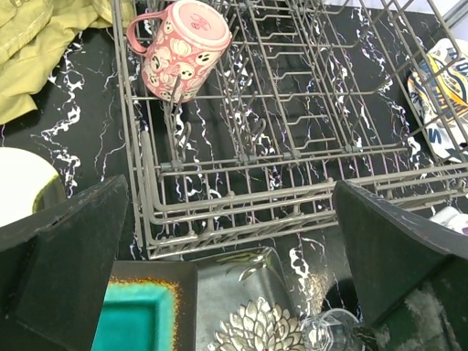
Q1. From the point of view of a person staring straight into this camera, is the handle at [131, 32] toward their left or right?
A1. Right.

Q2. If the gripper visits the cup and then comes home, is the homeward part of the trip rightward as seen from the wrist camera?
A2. Yes.

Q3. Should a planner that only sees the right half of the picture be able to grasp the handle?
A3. No.

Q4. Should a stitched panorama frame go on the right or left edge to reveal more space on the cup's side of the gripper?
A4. Left.

